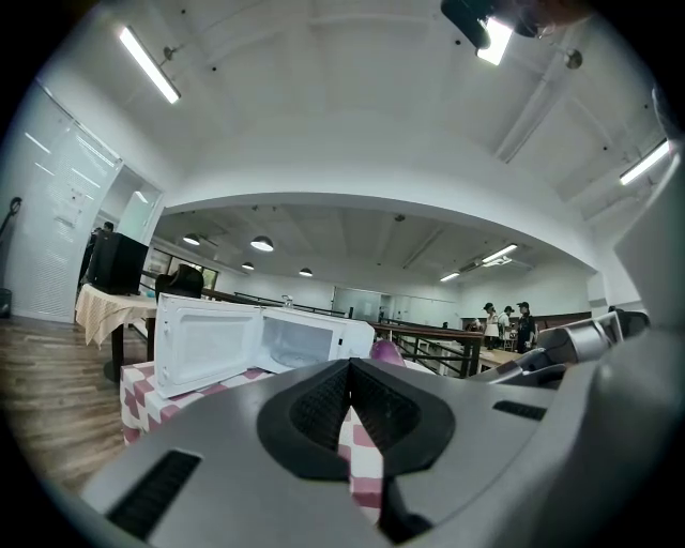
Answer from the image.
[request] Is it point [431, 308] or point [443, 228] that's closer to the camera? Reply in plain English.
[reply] Point [443, 228].
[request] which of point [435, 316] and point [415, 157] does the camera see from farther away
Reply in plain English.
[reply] My answer is point [435, 316].
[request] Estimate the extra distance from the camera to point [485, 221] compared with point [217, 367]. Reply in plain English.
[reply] Something like 0.95 metres.
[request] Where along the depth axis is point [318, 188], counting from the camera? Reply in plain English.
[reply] About 1.53 metres from the camera.
